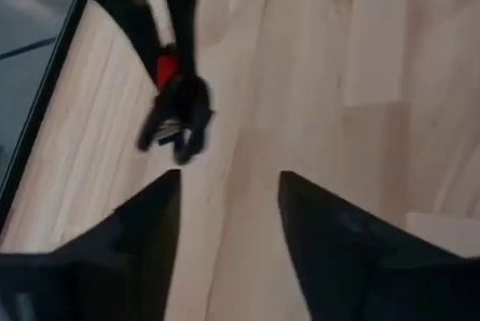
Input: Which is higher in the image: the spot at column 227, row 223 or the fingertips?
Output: The fingertips.
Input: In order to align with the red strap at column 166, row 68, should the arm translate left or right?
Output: Left.
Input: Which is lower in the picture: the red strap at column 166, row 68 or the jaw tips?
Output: The jaw tips.
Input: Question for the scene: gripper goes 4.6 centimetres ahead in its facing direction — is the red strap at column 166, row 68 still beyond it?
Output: yes
